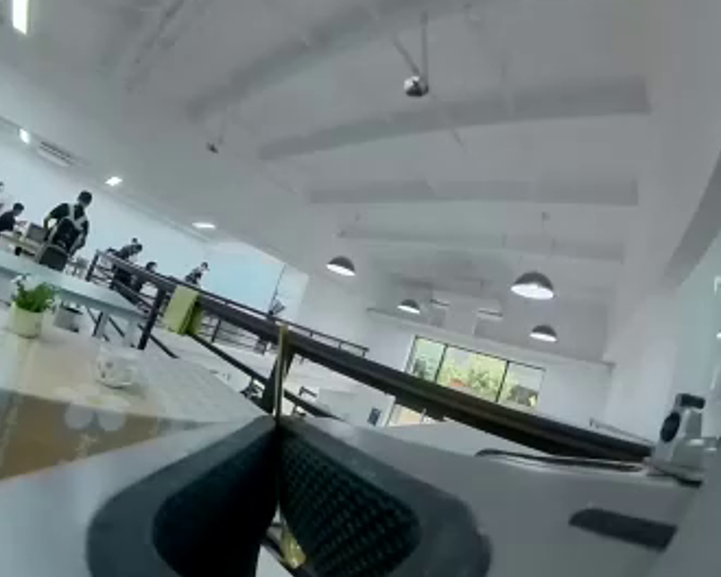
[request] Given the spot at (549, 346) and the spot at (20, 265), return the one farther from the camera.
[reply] the spot at (549, 346)
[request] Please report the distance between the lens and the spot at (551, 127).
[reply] 10.2 feet
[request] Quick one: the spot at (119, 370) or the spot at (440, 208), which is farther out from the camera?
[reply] the spot at (440, 208)
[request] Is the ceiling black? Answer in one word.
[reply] White
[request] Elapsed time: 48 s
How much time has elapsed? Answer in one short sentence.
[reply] 48 seconds have elapsed.
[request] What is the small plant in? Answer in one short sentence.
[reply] The plant is in a small pale pot.
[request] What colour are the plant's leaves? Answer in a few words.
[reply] Bright green
